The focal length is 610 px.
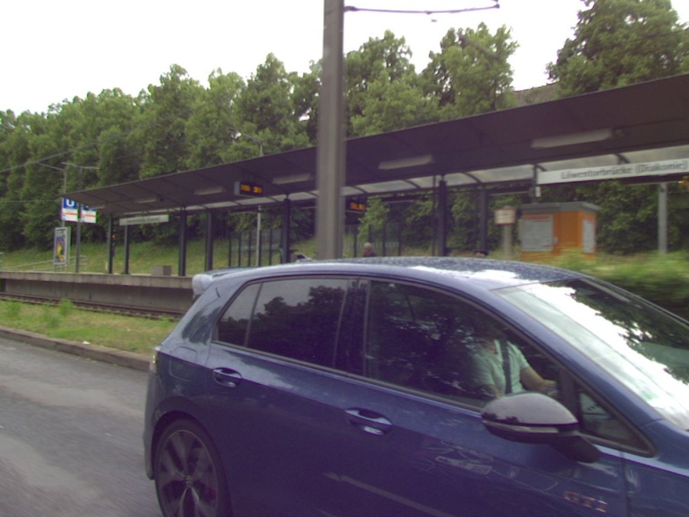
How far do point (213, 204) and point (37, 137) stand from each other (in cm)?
6551

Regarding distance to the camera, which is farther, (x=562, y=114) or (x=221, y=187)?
(x=221, y=187)

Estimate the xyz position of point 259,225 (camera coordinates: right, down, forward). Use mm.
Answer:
(-6767, -2549, 48708)

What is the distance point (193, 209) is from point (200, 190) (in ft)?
9.37

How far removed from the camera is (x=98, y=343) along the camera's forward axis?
9.71m

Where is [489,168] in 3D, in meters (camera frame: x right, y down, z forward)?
(3.49, -2.09, 14.52)

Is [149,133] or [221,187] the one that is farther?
[149,133]

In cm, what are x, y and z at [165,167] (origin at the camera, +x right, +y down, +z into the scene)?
(-1693, -841, 5765)

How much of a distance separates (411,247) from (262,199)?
23.7 m

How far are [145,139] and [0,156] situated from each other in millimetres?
34484

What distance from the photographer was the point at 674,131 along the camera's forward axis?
11341mm

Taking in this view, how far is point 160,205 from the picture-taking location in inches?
860

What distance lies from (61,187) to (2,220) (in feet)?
35.2

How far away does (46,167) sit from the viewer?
236 ft

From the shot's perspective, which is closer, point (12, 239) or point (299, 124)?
point (299, 124)

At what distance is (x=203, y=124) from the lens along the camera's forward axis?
53.1 meters

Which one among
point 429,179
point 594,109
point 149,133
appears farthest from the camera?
point 149,133

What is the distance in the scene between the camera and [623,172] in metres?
13.7

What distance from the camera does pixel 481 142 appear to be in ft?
42.4

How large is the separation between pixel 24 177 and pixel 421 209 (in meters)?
57.4

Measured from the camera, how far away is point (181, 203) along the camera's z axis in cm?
2304

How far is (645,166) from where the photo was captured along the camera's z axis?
43.9ft

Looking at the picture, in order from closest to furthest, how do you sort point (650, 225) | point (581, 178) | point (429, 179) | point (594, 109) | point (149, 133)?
point (594, 109), point (581, 178), point (429, 179), point (650, 225), point (149, 133)
